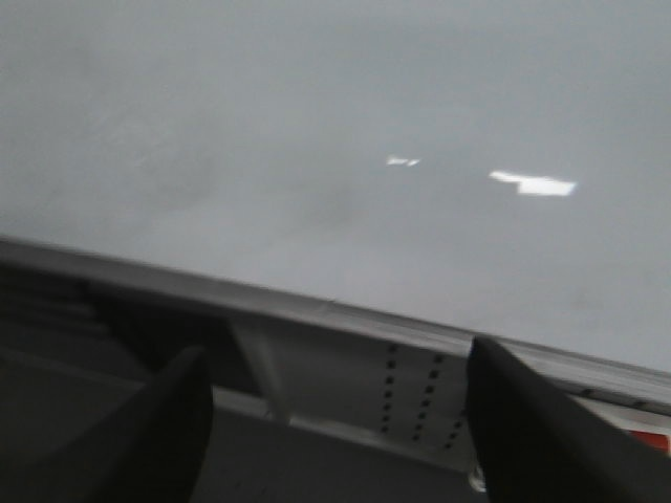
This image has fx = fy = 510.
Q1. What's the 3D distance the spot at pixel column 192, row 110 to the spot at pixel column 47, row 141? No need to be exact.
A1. 4 inches

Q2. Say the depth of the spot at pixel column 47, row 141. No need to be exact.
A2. 14 inches

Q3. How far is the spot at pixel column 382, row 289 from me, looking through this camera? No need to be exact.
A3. 13 inches

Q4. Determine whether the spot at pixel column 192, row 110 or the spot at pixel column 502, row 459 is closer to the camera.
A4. the spot at pixel column 502, row 459

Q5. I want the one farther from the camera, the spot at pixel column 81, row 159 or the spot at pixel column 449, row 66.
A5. the spot at pixel column 81, row 159

